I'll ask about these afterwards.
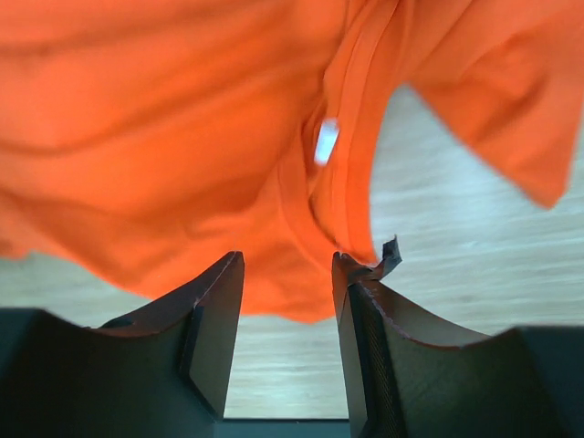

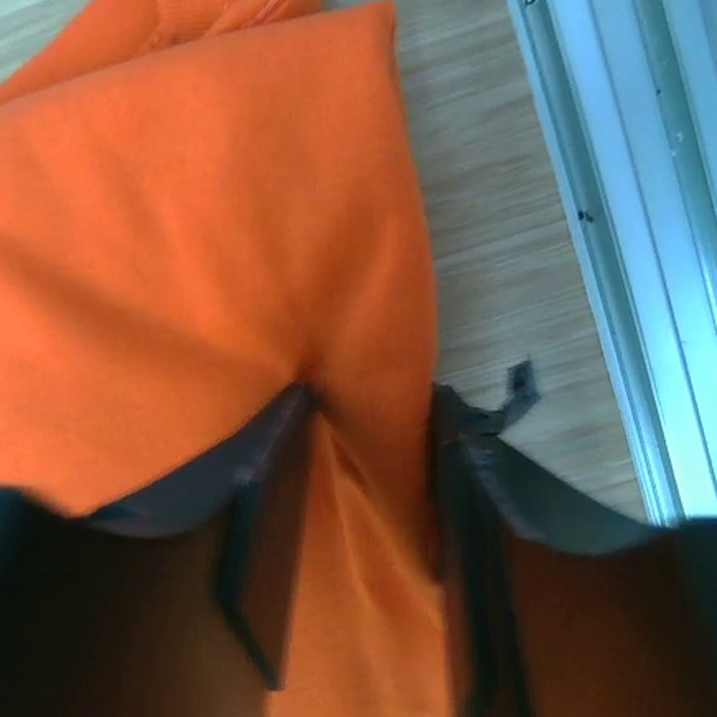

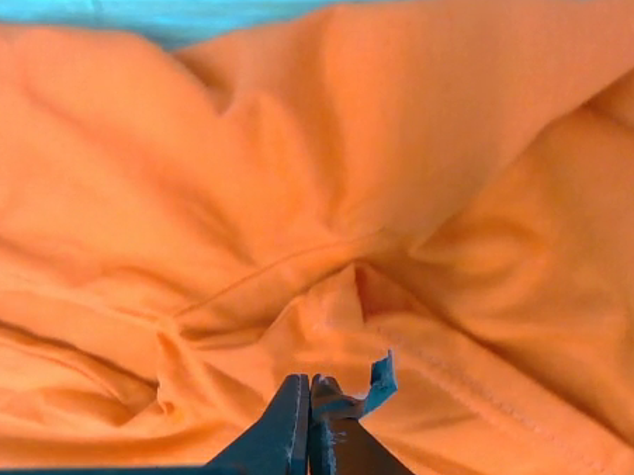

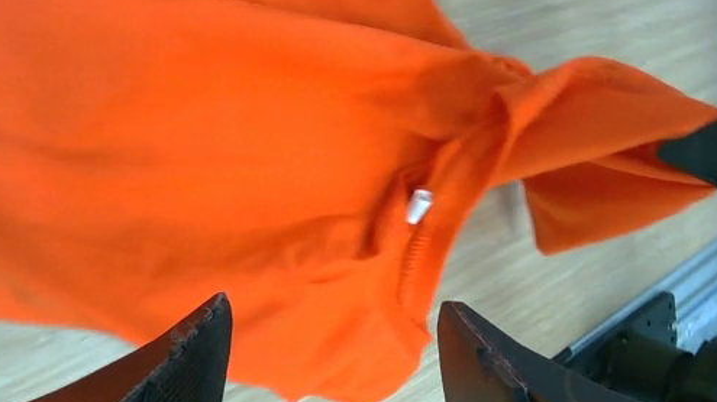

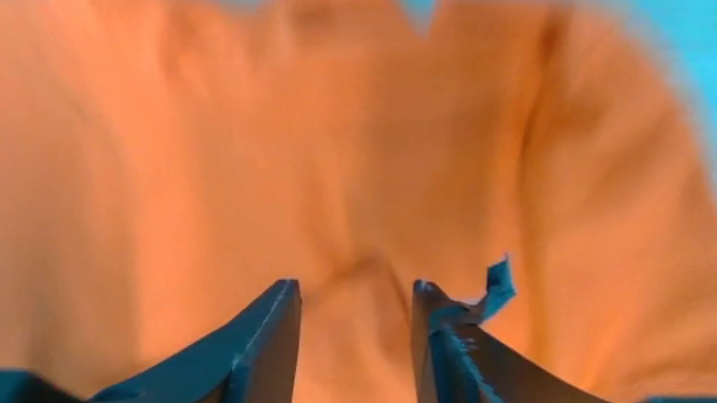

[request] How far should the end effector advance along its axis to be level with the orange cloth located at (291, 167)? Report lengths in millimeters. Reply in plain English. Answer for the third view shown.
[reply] Approximately 60 millimetres.
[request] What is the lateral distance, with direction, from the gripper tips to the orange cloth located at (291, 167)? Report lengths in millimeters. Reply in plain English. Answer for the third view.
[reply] Probably 6 millimetres left.
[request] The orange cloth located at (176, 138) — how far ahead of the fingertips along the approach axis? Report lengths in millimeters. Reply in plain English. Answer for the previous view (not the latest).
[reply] Looks like 144 millimetres.
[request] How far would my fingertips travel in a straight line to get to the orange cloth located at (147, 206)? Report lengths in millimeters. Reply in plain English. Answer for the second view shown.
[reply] Roughly 65 millimetres.
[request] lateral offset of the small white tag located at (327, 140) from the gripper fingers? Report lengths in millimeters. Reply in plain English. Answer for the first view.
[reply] 24 millimetres right or so.
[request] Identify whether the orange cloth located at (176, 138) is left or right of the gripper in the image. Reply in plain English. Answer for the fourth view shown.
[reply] Left, judging by the image.
